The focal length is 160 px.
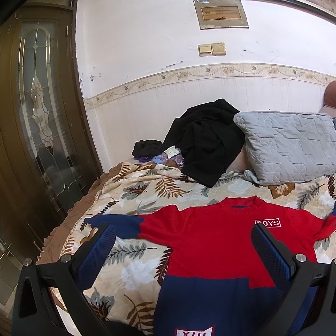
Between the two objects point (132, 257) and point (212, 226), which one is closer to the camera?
point (132, 257)

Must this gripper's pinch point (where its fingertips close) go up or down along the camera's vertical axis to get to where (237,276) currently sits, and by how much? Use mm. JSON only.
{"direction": "down", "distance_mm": 205}

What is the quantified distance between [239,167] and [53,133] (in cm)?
119.8

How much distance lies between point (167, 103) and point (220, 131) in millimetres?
462

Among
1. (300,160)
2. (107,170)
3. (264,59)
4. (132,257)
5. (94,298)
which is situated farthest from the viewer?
(107,170)

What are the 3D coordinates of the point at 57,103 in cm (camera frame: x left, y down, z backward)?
(81.7, -47.7, -88.7)

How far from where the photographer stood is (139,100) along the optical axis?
1.083m

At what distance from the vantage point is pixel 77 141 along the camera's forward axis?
110.3 cm

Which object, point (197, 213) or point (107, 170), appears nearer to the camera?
point (197, 213)

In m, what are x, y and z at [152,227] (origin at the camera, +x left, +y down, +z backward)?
(0.051, 0.182, -0.462)

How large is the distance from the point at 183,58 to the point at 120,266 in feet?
3.737

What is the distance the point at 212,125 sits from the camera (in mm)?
824

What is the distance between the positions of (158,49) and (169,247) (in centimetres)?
115.5

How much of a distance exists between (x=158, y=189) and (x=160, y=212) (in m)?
0.191

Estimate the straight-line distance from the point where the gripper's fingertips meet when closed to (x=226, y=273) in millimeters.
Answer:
285

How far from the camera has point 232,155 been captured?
719mm

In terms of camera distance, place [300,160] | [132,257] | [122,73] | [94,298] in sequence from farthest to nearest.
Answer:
[122,73], [300,160], [132,257], [94,298]

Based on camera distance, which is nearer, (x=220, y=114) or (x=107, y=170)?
(x=220, y=114)

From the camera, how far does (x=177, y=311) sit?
0.229 metres

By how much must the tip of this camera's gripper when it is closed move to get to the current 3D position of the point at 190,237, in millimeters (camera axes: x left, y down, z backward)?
(-48, 153, -286)

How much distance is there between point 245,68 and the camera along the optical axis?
776 millimetres

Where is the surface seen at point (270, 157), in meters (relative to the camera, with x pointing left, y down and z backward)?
(-0.419, -0.049, -0.551)

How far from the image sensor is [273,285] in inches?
8.55

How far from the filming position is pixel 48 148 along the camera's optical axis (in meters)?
0.855

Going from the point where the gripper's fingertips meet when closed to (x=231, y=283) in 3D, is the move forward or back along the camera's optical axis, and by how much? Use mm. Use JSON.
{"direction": "forward", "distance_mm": 134}

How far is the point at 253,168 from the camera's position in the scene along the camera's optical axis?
0.619m

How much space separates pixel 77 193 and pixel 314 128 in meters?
1.592
